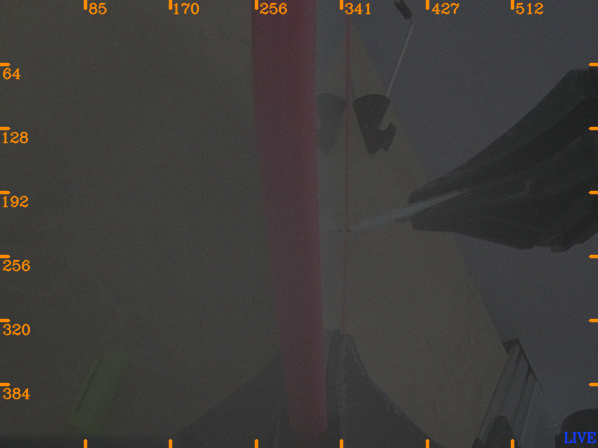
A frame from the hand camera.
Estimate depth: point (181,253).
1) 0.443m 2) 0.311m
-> 2
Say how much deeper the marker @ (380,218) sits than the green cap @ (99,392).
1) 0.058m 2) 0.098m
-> 2
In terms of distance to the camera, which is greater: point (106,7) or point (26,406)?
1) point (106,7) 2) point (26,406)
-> 1
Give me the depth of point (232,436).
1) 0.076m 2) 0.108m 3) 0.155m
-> 1
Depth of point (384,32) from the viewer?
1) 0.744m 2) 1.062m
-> 1
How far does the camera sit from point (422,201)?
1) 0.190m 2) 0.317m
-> 2
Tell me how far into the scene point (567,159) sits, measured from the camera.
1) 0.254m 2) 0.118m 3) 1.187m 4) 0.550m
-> 1
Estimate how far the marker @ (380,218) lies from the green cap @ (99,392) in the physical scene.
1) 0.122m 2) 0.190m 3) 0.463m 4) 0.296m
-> 2
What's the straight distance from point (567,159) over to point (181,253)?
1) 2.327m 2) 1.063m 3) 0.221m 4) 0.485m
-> 3
